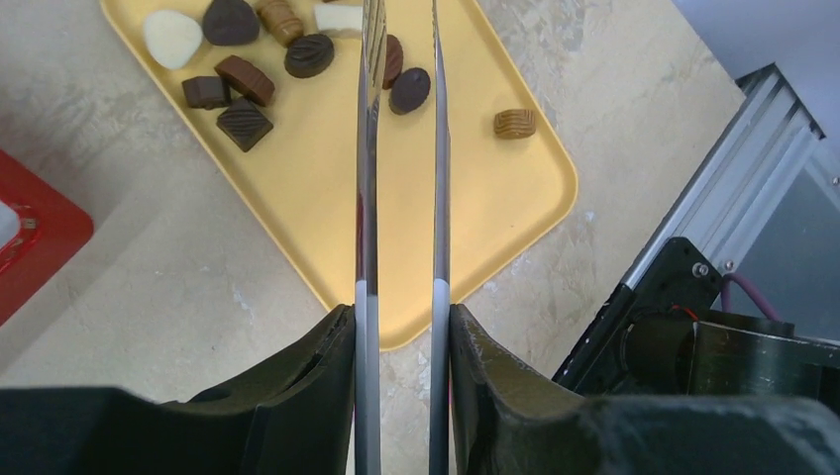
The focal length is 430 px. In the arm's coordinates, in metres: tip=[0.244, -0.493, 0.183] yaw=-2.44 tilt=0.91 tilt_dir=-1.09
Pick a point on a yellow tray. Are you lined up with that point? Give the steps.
Yellow tray: at (292, 177)
Where the gripper would land if lowered straight down: (352, 285)
Gap right in the picture: about -0.043 m
Gap up in the picture: about 0.074 m
Picture right, in the arm's axes = (cos(yaw), sin(yaw)) = (cos(-2.44), sin(-2.44)) = (-0.764, -0.645)
Picture up, in the arm's axes = (-sin(yaw), cos(yaw)) = (0.645, -0.764)
Move = gap right * picture right + gap up * picture up = -0.043 * (-0.764, -0.645) + 0.074 * (0.645, -0.764) = (0.081, -0.029) m
Target = tip + move = (0.244, -0.493) + (0.081, -0.029) = (0.325, -0.522) m
Distance to move = sqrt(0.081^2 + (-0.029)^2) = 0.086 m
Lined up (within 0.02 m)? 0.086 >= 0.02, so no
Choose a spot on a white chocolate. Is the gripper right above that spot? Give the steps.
White chocolate: at (173, 35)
Where the gripper would land if lowered straight down: (352, 285)
Gap right in the picture: about -0.113 m
Gap up in the picture: about 0.153 m
Picture right, in the arm's axes = (cos(yaw), sin(yaw)) = (cos(-2.44), sin(-2.44)) = (-0.764, -0.645)
Picture up, in the arm's axes = (-sin(yaw), cos(yaw)) = (0.645, -0.764)
Move = gap right * picture right + gap up * picture up = -0.113 * (-0.764, -0.645) + 0.153 * (0.645, -0.764) = (0.185, -0.044) m
Target = tip + move = (0.244, -0.493) + (0.185, -0.044) = (0.429, -0.537) m
Distance to move = sqrt(0.185^2 + (-0.044)^2) = 0.190 m
Lined up (within 0.02 m)? 0.190 >= 0.02, so no
